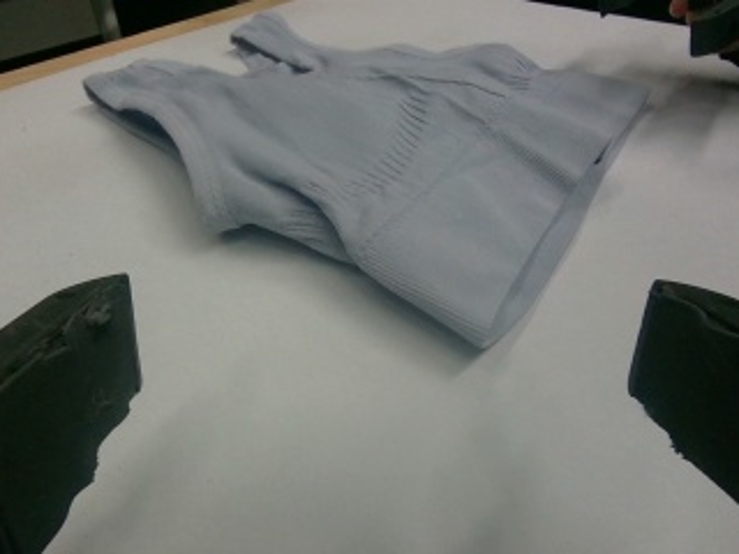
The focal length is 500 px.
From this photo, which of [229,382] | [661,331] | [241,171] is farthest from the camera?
[241,171]

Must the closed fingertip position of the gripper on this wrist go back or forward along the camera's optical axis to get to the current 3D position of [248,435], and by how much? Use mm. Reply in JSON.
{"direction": "forward", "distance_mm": 52}

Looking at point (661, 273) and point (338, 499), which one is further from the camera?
point (661, 273)

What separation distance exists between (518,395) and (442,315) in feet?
0.128

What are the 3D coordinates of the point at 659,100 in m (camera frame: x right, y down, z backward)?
(0.211, -0.130, -0.380)

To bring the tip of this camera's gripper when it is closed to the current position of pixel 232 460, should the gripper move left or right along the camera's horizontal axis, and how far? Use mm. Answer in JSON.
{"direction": "left", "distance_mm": 47}

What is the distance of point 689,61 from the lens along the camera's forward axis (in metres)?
0.445

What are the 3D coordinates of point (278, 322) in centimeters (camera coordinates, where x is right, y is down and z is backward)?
(-3.8, 1.8, -20.4)

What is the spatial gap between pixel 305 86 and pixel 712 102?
30.4 cm

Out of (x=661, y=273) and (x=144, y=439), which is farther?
(x=661, y=273)

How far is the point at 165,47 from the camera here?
0.447 meters

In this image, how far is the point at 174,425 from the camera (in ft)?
0.548

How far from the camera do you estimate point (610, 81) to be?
1.240 ft

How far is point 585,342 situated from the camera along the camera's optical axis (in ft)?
0.663

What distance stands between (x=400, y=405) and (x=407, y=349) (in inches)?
0.99

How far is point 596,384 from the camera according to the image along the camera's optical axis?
0.187 meters

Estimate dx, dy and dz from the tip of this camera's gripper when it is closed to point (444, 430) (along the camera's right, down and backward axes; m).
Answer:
(0.023, 0.044, -0.057)

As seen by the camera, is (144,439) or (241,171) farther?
(241,171)

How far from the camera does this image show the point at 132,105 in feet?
0.944

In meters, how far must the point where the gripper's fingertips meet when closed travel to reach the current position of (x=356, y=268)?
0.117

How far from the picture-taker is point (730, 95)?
0.389 meters

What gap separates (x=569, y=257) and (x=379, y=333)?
10.3 centimetres

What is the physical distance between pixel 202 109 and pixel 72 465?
8.86 inches

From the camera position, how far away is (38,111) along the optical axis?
0.344 meters

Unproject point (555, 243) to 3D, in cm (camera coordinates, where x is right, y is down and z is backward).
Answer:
(8.9, -1.6, -24.9)

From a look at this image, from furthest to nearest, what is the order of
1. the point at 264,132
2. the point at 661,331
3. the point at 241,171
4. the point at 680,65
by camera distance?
the point at 680,65 → the point at 264,132 → the point at 241,171 → the point at 661,331

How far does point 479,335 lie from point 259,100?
0.172 m
